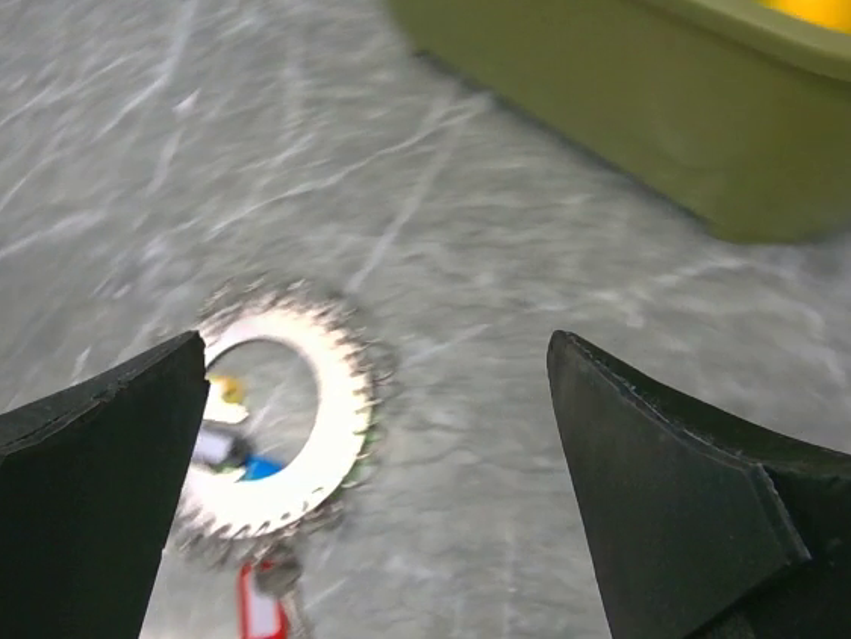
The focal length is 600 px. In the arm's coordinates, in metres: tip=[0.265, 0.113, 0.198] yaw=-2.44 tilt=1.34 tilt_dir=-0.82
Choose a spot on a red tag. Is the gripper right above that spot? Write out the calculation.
Red tag: pixel (261, 612)
Going straight down, the gripper lands at: (462, 464)
Error right in the picture ≈ -0.106 m
Error up in the picture ≈ -0.071 m
Picture right, in the arm's axes = (cos(yaw), sin(yaw)) = (cos(-2.44), sin(-2.44)) = (-0.764, -0.645)
Picture up, in the arm's axes = (-sin(yaw), cos(yaw)) = (0.645, -0.764)
Move = error right × picture right + error up × picture up = -0.106 × (-0.764, -0.645) + (-0.071) × (0.645, -0.764) = (0.035, 0.123) m
New position = tip + move = (0.265, 0.113) + (0.035, 0.123) = (0.300, 0.236) m
Length of the move = √(0.035² + 0.123²) = 0.128 m
Lined up (within 0.02 m)? 0.128 ≥ 0.02, so no
